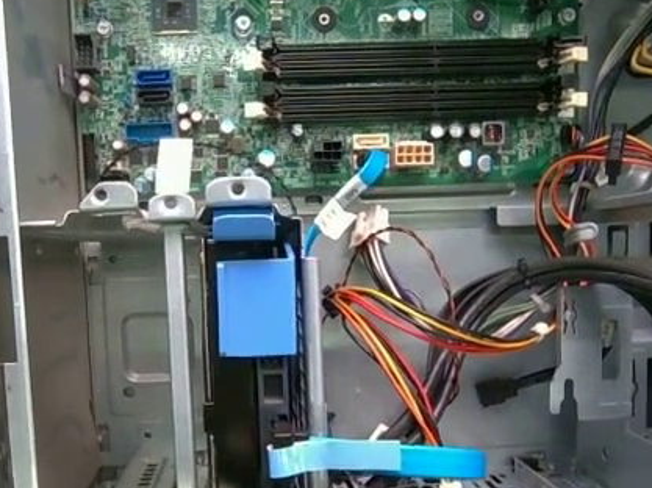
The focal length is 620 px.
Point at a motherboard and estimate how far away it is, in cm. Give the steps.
Pixel: (300, 50)
Opposite edges: (75, 60), (577, 60)
Apparent size = 577 - 75 = 502 px
Actual size ≈ 23.4 cm
Distance = focal length × actual size / apparent size = 620 × 23.4 / 502 = 28.9 cm
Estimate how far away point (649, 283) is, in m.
0.230
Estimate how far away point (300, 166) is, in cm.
30.0
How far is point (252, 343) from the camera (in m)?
0.167
